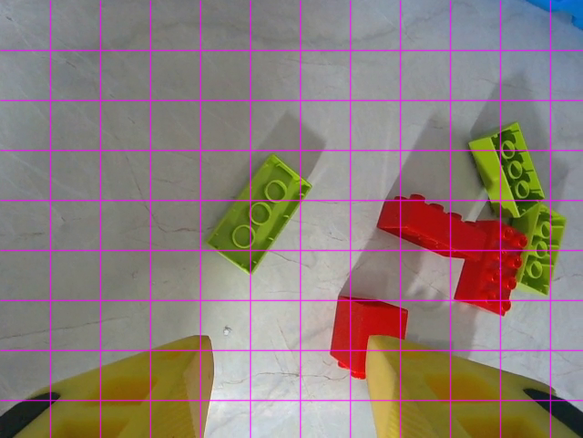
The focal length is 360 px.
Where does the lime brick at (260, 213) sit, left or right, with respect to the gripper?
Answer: Left, I think.
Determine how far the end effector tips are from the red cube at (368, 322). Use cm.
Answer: Something like 12.2 centimetres.
